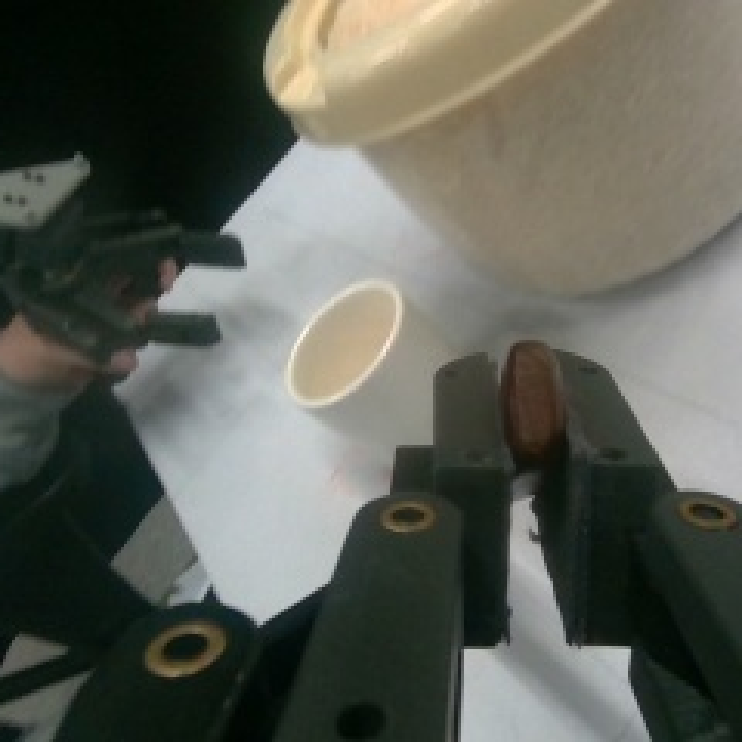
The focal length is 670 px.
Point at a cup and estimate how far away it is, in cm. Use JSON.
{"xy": [400, 350], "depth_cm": 26.2}
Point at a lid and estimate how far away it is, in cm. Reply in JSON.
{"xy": [369, 75], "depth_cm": 20.1}
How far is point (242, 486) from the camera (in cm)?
38.8
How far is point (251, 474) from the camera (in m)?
0.389
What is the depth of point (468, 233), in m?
0.273
